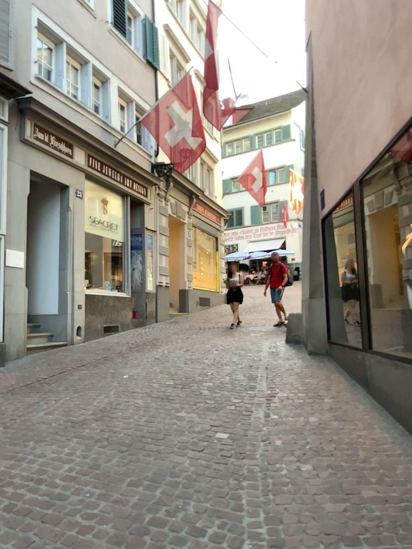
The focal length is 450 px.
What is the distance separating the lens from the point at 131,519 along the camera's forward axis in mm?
2408

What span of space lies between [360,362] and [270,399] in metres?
1.09

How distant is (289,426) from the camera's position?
376cm

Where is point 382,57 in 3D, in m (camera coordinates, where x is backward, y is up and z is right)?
(-3.91, 1.81, 1.52)

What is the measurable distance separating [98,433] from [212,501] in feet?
4.33

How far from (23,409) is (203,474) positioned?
204cm

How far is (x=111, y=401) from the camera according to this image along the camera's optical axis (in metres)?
4.43

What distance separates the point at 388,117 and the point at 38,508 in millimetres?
3893

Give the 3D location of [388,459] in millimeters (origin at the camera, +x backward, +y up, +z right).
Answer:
(-3102, -1301, 1252)

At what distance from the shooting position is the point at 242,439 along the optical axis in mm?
3506

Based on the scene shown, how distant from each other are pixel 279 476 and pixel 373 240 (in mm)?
2739

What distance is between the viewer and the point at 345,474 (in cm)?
291

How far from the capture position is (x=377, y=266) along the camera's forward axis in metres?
4.70

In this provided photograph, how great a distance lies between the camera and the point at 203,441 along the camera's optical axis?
11.3 feet

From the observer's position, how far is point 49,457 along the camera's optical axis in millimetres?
3115

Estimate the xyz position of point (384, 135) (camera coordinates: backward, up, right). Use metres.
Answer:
(-3.98, 1.17, 1.57)

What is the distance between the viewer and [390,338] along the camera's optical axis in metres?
4.37
